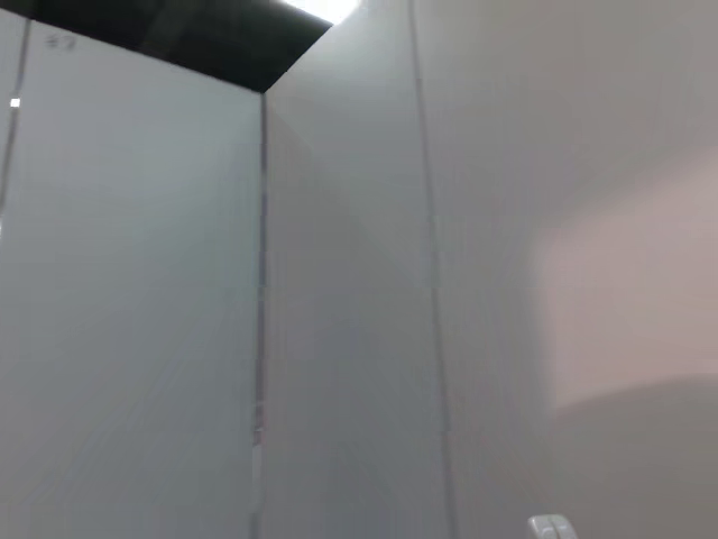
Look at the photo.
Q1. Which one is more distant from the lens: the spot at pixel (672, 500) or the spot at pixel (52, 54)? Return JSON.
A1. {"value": "spot at pixel (52, 54)"}

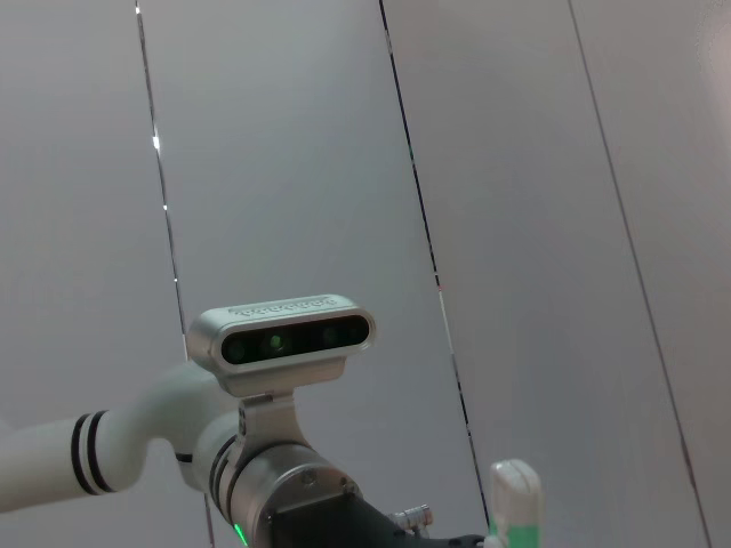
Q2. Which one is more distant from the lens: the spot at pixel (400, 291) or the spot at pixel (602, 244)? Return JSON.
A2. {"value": "spot at pixel (400, 291)"}

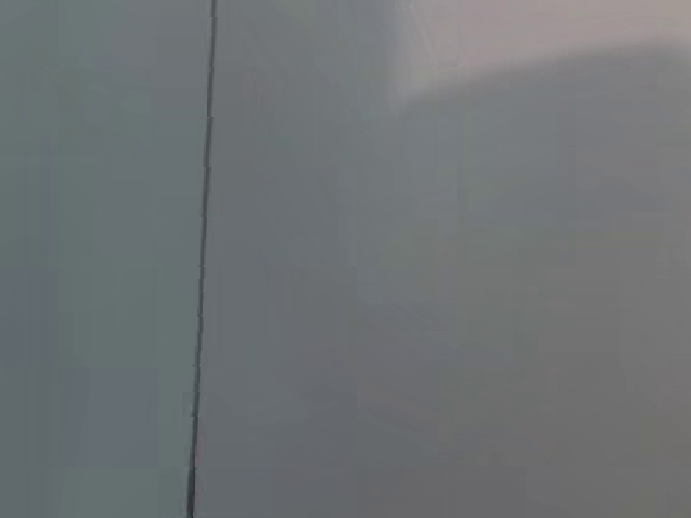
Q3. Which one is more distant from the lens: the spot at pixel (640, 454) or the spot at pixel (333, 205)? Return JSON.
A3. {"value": "spot at pixel (333, 205)"}

